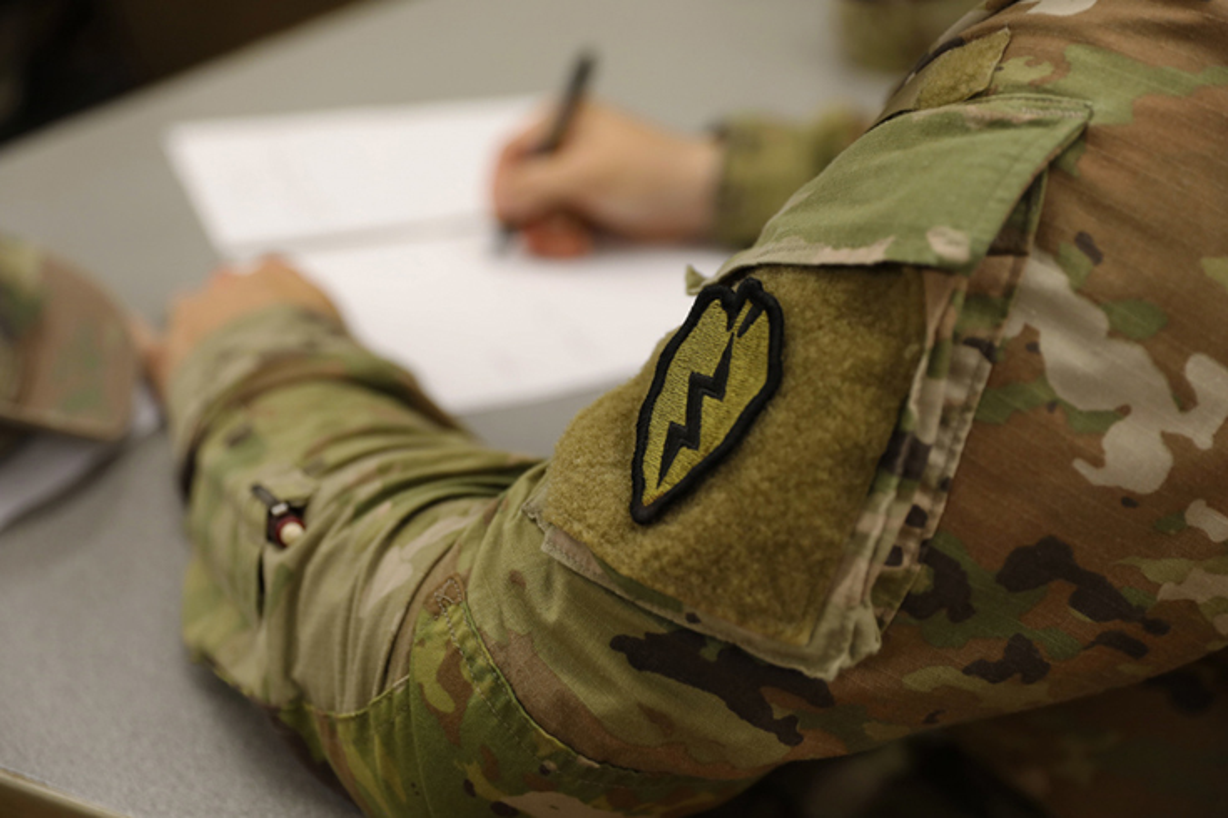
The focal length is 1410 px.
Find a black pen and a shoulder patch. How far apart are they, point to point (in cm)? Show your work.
Black pen: at (560, 121), depth ~ 79.9 cm
Shoulder patch: at (705, 393), depth ~ 40.4 cm
Gap across the image ~ 16.8 cm
Depth gap = 79.9 - 40.4 = 39.5 cm
Straight-line distance = sqrt(gap across the image**2 + depth gap**2) = sqrt(16.8**2 + 39.5**2) = 42.9 cm
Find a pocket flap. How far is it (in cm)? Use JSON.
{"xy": [923, 186], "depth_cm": 38.9}
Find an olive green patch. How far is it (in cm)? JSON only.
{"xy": [772, 468], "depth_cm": 39.3}
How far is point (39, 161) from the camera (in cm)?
85.2
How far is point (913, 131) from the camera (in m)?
0.407
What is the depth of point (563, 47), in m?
1.047
